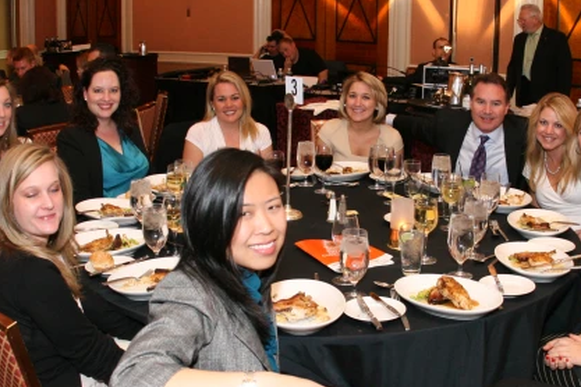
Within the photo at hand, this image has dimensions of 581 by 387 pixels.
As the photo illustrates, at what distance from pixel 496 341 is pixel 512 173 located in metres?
1.98

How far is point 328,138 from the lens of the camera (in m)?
4.63

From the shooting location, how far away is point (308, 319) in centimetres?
227

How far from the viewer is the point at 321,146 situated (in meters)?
4.09

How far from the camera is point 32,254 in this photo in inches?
89.6

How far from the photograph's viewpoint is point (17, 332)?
197 cm

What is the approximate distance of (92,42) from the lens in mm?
13947

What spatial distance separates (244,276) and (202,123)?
297 centimetres

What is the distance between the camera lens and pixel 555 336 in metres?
2.90

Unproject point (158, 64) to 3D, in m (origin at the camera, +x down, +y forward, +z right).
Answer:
(-1.85, 12.52, -1.90)

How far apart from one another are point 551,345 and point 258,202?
136 centimetres

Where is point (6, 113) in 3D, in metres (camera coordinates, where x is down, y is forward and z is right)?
(-0.40, 4.45, -1.44)

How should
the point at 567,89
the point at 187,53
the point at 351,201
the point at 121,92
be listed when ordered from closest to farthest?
the point at 351,201
the point at 121,92
the point at 567,89
the point at 187,53

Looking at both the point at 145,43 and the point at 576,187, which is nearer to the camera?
the point at 576,187

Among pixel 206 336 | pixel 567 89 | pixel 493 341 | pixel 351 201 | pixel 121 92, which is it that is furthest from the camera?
pixel 567 89

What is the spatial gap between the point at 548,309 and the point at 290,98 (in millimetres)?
2178

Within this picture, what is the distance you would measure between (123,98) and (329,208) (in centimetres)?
154

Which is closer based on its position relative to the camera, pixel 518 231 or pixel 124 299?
pixel 124 299

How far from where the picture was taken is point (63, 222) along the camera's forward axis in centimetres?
255

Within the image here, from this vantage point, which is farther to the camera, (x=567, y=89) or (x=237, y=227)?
(x=567, y=89)

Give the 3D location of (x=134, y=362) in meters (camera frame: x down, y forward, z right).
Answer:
(0.30, 1.53, -0.28)

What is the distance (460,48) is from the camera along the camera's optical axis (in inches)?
366

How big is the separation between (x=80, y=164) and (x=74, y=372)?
6.21 feet
